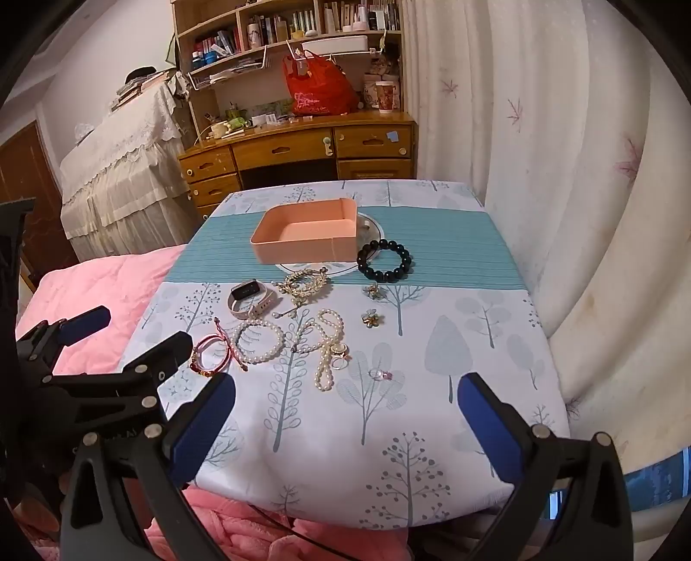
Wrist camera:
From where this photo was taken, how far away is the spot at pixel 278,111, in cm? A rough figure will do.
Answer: ~132 cm
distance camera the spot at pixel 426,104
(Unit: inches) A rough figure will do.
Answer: ~29 in
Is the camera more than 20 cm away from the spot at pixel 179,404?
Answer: yep
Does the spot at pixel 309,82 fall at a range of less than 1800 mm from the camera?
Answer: yep
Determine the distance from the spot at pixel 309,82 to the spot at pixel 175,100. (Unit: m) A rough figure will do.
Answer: ~0.80 m
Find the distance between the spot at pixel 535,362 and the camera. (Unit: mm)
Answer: ~266 mm
